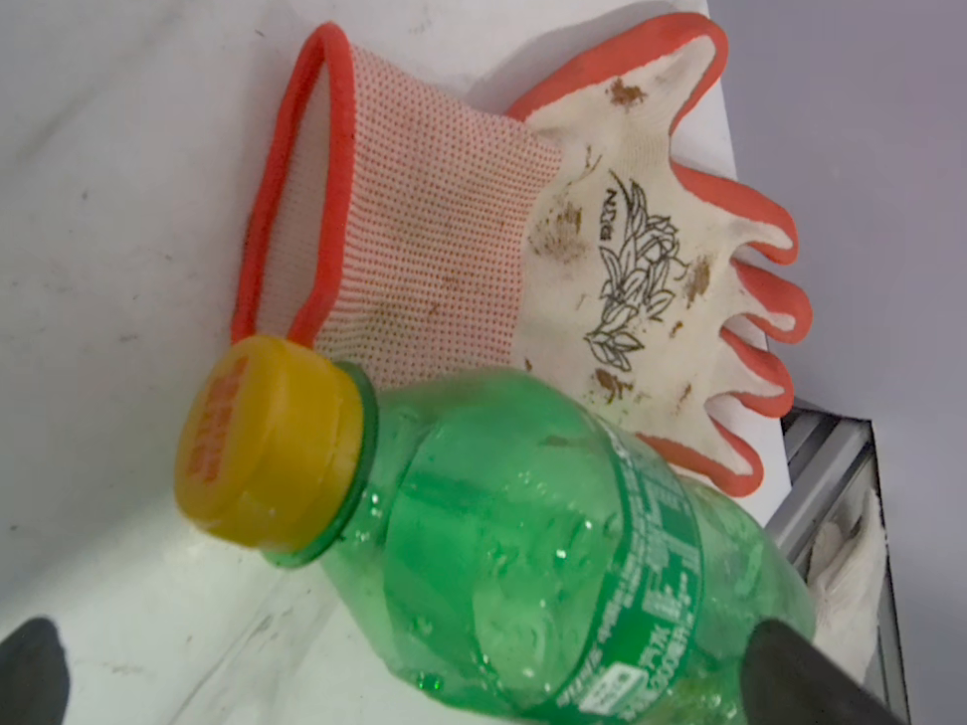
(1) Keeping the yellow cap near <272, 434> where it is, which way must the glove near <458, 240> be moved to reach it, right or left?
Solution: left
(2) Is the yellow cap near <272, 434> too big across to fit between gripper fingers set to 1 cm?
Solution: yes
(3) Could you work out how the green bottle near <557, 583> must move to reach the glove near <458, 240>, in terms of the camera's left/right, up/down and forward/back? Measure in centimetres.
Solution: 1.4 to the left, 5.5 up and 4.1 forward
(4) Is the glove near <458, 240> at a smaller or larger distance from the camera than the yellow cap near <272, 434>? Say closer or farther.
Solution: farther
